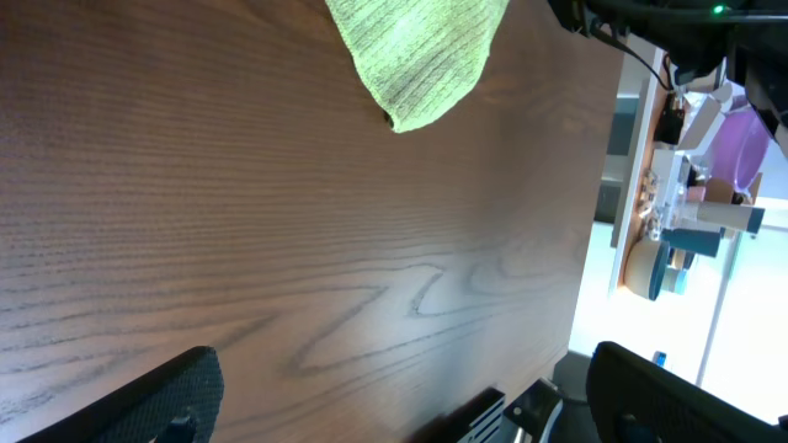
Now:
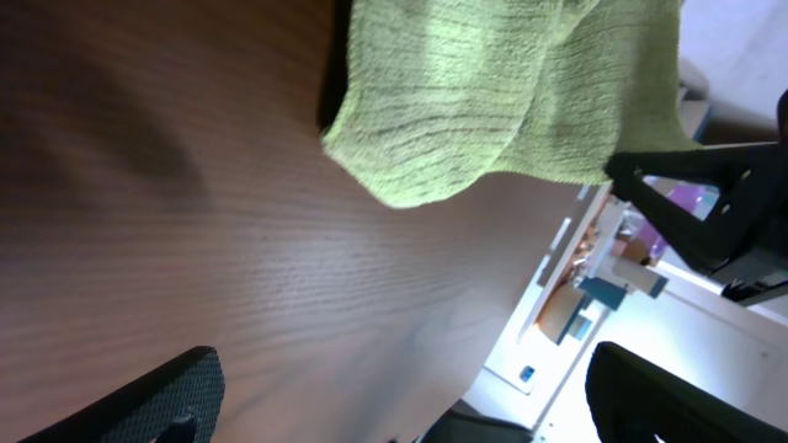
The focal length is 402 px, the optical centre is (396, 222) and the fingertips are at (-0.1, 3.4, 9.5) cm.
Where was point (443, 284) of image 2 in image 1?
[485, 227]
